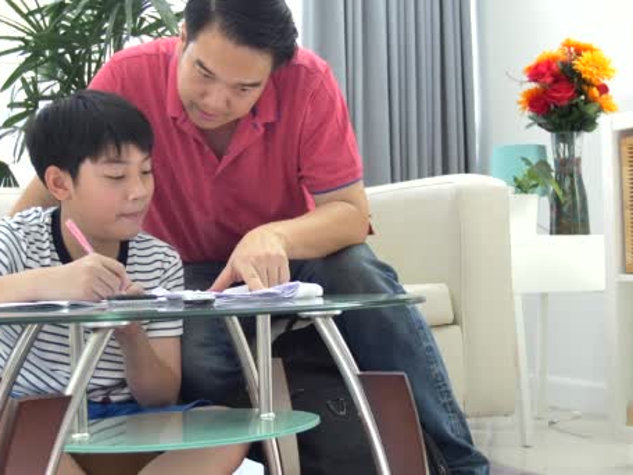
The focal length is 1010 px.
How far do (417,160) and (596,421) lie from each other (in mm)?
1174

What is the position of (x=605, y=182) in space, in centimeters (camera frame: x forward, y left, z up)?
(250, -71, 14)

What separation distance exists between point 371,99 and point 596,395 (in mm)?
1307

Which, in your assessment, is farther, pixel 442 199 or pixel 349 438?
pixel 442 199

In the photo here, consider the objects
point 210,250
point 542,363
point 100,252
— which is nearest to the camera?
point 100,252

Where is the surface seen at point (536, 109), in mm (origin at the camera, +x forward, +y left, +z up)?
(2863, -621, 363)

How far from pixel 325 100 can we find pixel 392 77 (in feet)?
7.26

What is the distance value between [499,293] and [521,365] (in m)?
0.53

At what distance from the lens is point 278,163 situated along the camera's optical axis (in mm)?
1628

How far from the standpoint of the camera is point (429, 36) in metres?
3.86

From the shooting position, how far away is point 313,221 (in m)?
1.47

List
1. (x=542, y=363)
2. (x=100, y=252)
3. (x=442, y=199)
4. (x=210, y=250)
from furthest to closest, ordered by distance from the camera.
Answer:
1. (x=542, y=363)
2. (x=442, y=199)
3. (x=210, y=250)
4. (x=100, y=252)

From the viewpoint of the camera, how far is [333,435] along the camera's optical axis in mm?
1419

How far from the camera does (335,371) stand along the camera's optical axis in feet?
4.78

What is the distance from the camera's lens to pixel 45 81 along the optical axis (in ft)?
8.79

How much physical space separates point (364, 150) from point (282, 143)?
209cm

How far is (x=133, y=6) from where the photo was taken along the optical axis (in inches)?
99.1

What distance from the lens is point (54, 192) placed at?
141cm

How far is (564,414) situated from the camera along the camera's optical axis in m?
3.31

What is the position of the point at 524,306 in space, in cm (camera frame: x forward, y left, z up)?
(367, -75, -25)

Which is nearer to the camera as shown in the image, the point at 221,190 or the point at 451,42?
the point at 221,190

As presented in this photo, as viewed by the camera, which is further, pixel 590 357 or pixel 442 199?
pixel 590 357

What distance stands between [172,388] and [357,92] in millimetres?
2482
